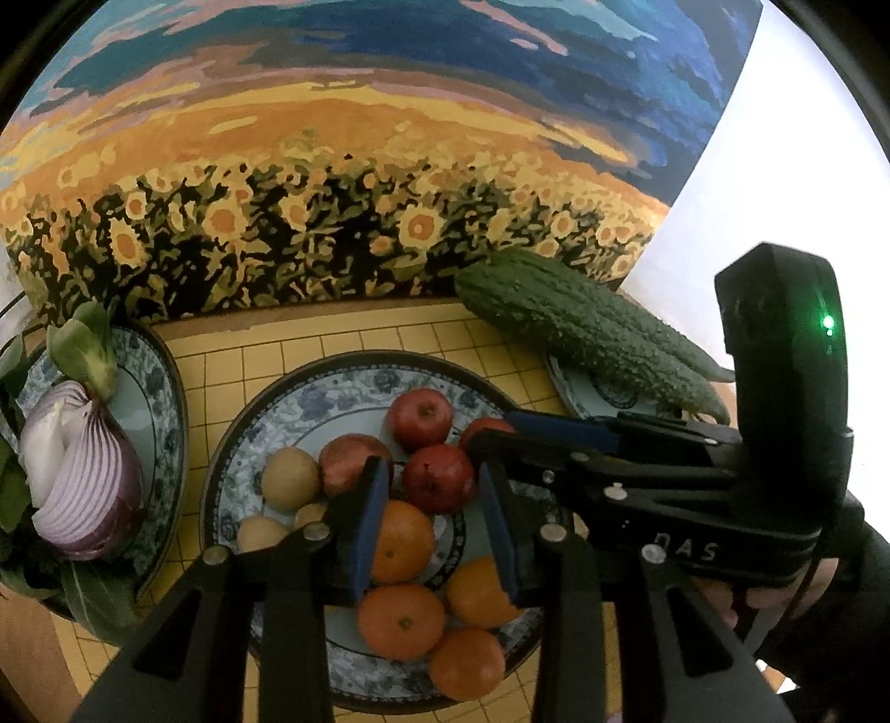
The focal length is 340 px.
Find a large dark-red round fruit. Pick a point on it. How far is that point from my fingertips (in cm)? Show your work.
Where the fingertips would meet: at (429, 468), depth: about 13.1 cm
Large dark-red round fruit: at (437, 475), depth: about 13.0 cm
Ahead = object depth - fingertip depth = 13.0 - 13.1 = -0.1 cm
Right of the fingertips: about 0.3 cm
Down from the fingertips: about 0.3 cm
Total distance = sqrt(ahead^2 + right^2 + down^2) = sqrt((-0.1)^2 + 0.3^2 + 0.3^2) = 0.4 cm
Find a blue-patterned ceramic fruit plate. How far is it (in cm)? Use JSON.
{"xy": [146, 405], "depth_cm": 13.4}
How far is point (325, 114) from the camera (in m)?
0.113
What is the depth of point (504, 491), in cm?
9.8
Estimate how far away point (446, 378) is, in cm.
18.3
